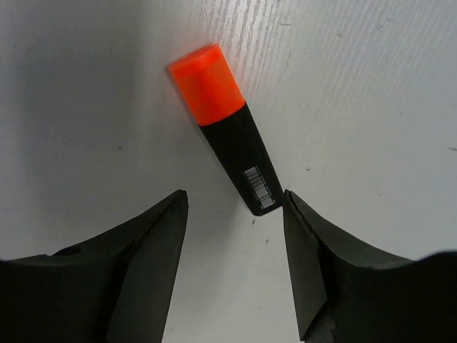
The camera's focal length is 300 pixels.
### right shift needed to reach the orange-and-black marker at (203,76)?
no

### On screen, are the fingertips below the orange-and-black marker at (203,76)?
yes

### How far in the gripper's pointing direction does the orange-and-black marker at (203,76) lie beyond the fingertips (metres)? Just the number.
0.04

